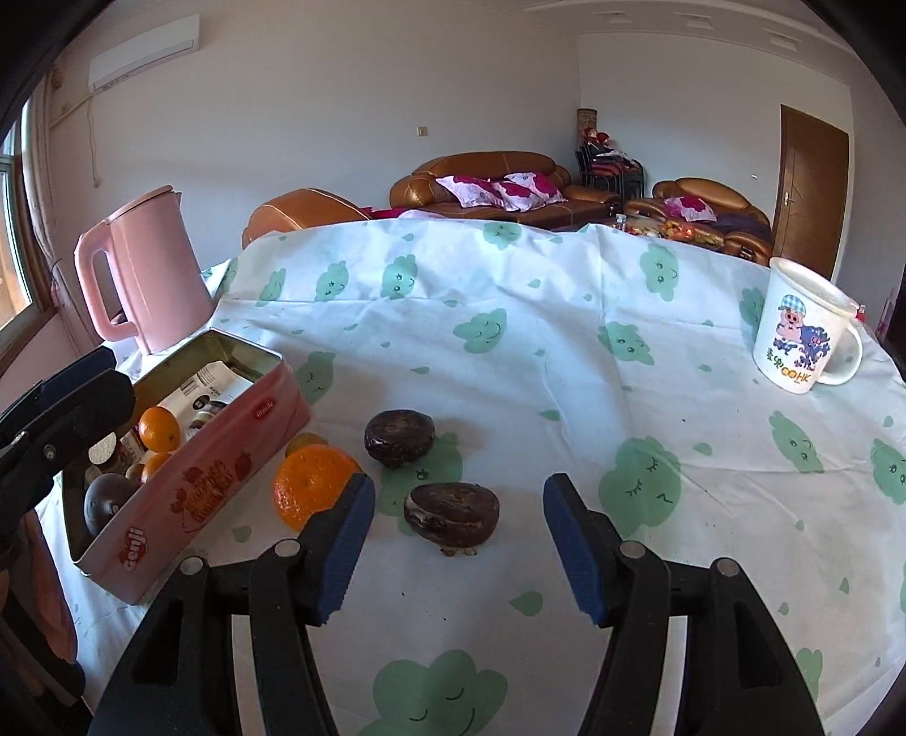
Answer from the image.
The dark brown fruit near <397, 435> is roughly 1.5 inches across.
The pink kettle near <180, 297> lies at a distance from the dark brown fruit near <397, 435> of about 16.3 inches.
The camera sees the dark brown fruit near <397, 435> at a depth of 7.0 inches.
